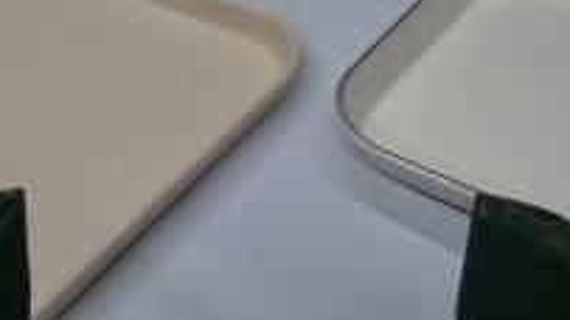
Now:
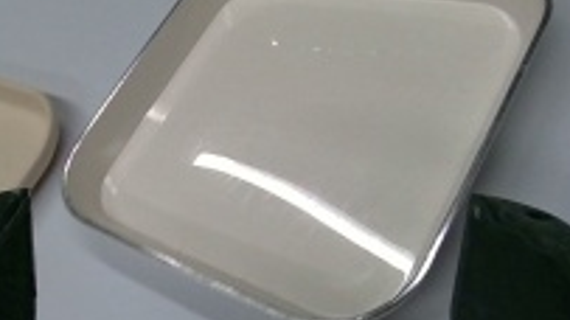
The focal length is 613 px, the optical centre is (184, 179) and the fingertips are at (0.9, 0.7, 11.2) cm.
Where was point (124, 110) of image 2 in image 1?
[391, 57]
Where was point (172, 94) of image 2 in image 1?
[439, 55]
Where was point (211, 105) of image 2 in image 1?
[483, 74]
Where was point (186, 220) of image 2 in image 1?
[468, 170]
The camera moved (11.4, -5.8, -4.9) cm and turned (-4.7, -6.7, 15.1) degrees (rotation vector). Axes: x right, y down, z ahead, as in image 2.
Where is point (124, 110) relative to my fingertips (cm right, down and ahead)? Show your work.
In image 1: (391, 57)
Lens distortion: small
With the camera's turn undone = (391, 57) rotated by (4.7, 6.7, -15.1) degrees = (430, -66)
Shift in x = 430 - 124 = 306 px
Pixels from centre = 430 - 184 = 246 px
Depth = (focal length * move right - pixels from centre * move ahead) / shift = (613 * 11.4 - 246 * (-4.9)) / 306 = (6988.2 - (-1205.4)) / 306 = 8193.6 / 306 = 26.8 cm
Right of the camera = (x - centre x) * depth / focal length = (124 - 184) * 26.8 / 613 = -2.6 cm
Down from the camera = (y - centre y) * depth / focal length = (110 - 179) * 26.8 / 613 = -3.0 cm
Offset = (right, down, depth) - fingertips = (-2.6, -3.0, 26.8) - (0.9, 0.7, 11.2) = (-3.5, -3.7, 15.6) cm
Would closing now pinch that exact spot? no
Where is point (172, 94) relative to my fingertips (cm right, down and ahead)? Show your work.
In image 1: (439, 55)
Lens distortion: small
With the camera's turn undone = (439, 55) rotated by (4.7, 6.7, -15.1) degrees = (482, -84)
Shift in x = 482 - 172 = 310 px
Pixels from centre = 482 - 184 = 298 px
Depth = (focal length * move right - pixels from centre * move ahead) / shift = (613 * 11.4 - 298 * (-4.9)) / 310 = (6988.2 - (-1460.2)) / 310 = 8448.4 / 310 = 27.3 cm
Right of the camera = (x - centre x) * depth / focal length = (172 - 184) * 27.3 / 613 = -0.5 cm
Down from the camera = (y - centre y) * depth / focal length = (94 - 179) * 27.3 / 613 = -3.8 cm
Offset = (right, down, depth) - fingertips = (-0.5, -3.8, 27.3) - (0.9, 0.7, 11.2) = (-1.4, -4.5, 16.1) cm
Would closing now pinch that exact spot? no
